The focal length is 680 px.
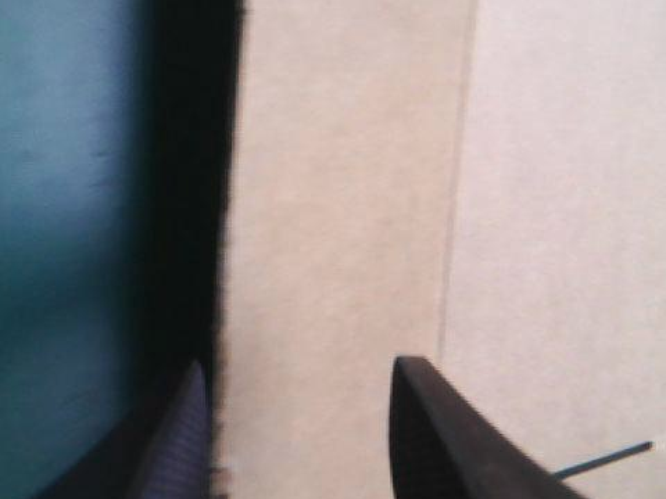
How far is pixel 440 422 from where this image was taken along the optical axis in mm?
94

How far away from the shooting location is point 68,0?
146mm

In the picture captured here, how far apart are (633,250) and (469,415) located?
204 mm

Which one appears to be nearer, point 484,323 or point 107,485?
point 107,485

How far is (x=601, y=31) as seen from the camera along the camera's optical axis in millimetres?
242

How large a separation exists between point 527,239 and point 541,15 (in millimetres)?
74

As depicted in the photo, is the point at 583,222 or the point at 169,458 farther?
the point at 583,222

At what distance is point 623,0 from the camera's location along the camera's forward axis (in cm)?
24.6

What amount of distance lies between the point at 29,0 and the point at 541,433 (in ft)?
0.735

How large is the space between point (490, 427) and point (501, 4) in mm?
159

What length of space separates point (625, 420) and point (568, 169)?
115mm

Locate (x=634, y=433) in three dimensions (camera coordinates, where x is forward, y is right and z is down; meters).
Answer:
(0.299, 0.125, 0.077)

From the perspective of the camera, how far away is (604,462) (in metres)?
0.291

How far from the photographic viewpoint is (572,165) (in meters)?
0.247

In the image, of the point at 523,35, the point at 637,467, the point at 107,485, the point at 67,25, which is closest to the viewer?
the point at 107,485

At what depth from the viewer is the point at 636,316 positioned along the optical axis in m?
0.285

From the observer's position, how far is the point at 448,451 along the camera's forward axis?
87mm

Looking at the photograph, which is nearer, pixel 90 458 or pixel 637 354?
pixel 90 458

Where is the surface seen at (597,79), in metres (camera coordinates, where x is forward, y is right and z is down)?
(0.246, 0.092, -0.060)

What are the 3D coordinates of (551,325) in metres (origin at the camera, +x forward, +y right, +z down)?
(0.257, 0.079, 0.027)

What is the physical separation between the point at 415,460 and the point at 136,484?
42 millimetres

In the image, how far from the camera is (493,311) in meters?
0.239

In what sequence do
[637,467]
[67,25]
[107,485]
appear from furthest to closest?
[637,467] > [67,25] > [107,485]
